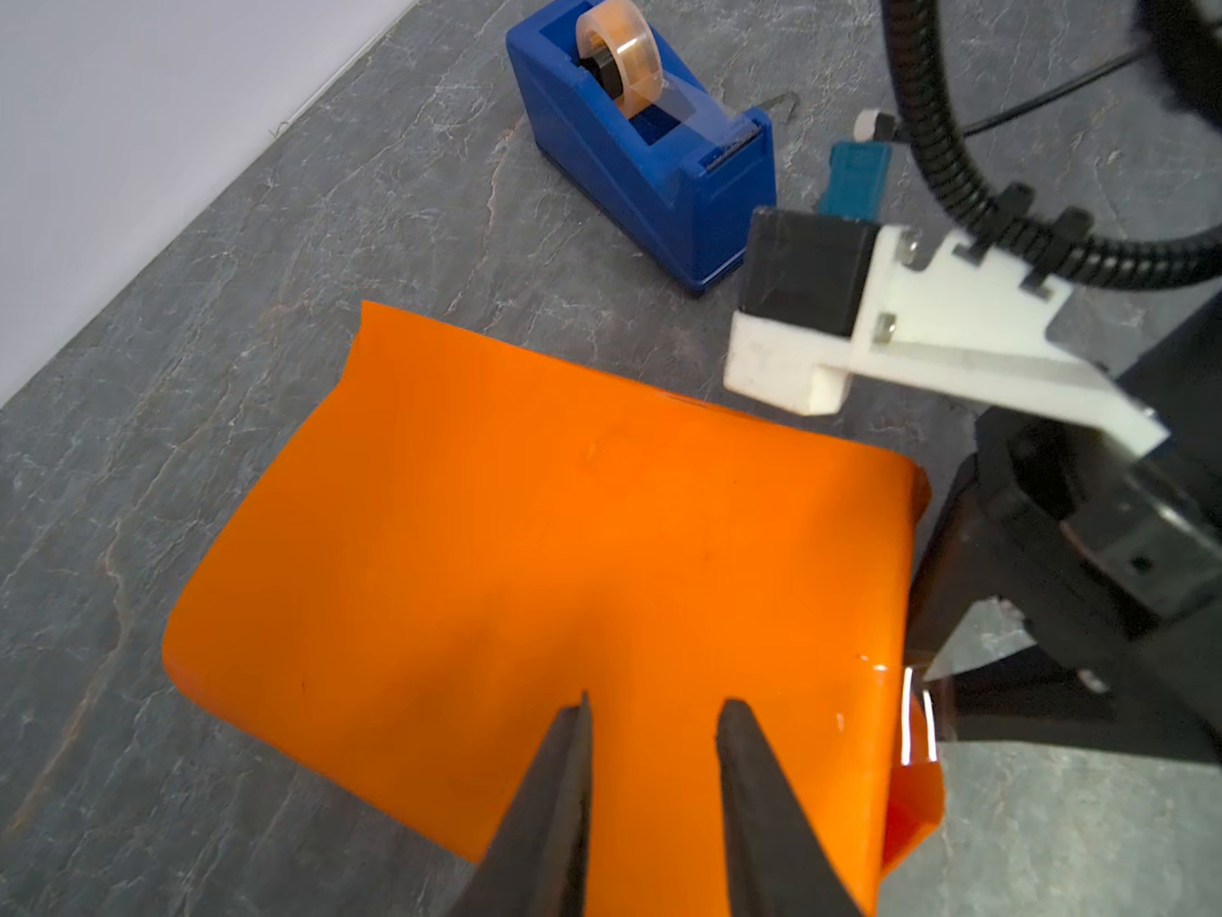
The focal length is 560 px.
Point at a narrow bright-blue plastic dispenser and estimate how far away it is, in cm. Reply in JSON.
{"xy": [636, 150], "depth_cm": 25.6}
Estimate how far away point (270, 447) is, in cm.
28.4
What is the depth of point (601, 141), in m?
0.268
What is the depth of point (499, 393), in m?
0.188
